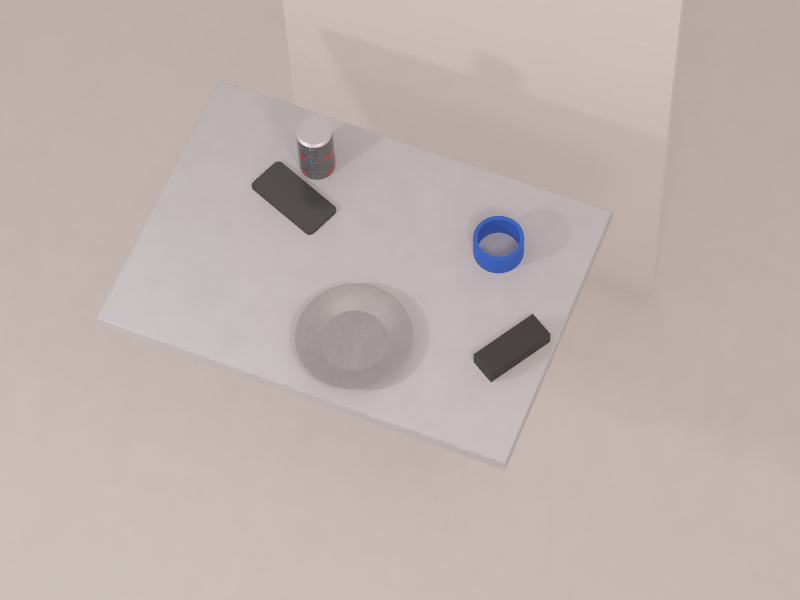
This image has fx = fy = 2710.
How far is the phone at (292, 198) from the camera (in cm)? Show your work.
Actual size ~ 7.2 cm
Edge pixels: (282, 212), (306, 183)
Size in the image = sqrt((306 - 282)**2 + (212 - 183)**2) = 38 px
Depth = focal length * actual size / size in the image = 2710 * 7.2 / 38 = 513.5 cm
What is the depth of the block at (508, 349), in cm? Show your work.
Actual size ~ 13.9 cm
Edge pixels: (480, 369), (543, 326)
Size in the image = sqrt((543 - 480)**2 + (369 - 326)**2) = 76 px
Depth = focal length * actual size / size in the image = 2710 * 13.9 / 76 = 495.6 cm
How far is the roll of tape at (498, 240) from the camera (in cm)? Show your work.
Actual size ~ 10.3 cm
Edge pixels: (498, 216), (498, 272)
Size in the image = 272 - 216 = 56 px
Depth = focal length * actual size / size in the image = 2710 * 10.3 / 56 = 498.4 cm
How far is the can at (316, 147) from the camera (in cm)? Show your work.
Actual size ~ 6.3 cm
Edge pixels: (298, 149), (333, 146)
Size in the image = sqrt((333 - 298)**2 + (149 - 146)**2) = 35 px
Depth = focal length * actual size / size in the image = 2710 * 6.3 / 35 = 487.8 cm
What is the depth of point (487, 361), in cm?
472.7
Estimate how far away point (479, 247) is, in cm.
481.5
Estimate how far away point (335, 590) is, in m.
5.484
